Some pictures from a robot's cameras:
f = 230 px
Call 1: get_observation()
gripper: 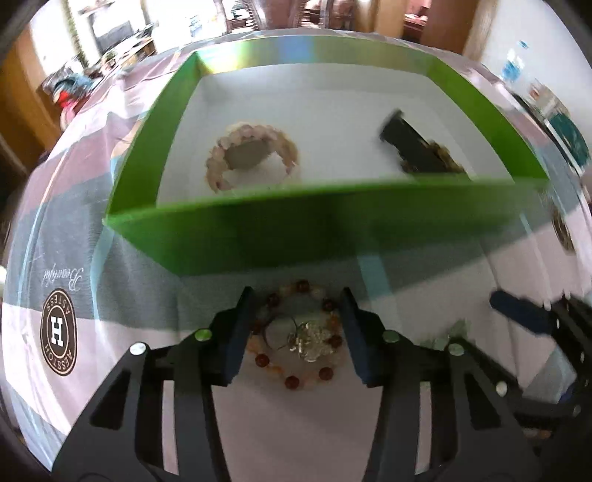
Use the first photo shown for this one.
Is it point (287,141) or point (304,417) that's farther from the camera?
point (287,141)
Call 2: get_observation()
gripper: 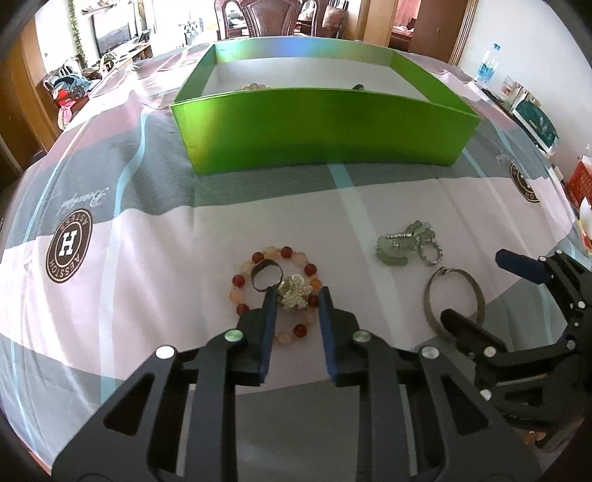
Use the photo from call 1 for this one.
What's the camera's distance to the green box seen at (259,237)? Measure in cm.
9.5
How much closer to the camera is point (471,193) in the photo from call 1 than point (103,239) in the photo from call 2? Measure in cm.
6.3
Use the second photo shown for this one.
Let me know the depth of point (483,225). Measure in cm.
17.5
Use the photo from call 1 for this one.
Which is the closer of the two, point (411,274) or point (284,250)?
point (284,250)
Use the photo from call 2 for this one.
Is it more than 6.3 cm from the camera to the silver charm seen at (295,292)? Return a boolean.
true
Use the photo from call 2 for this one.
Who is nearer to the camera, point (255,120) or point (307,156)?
point (255,120)
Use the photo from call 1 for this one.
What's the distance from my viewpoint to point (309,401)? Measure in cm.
10.0
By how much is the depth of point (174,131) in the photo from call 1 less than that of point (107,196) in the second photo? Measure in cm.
3.1
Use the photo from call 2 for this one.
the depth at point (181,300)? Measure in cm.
12.8
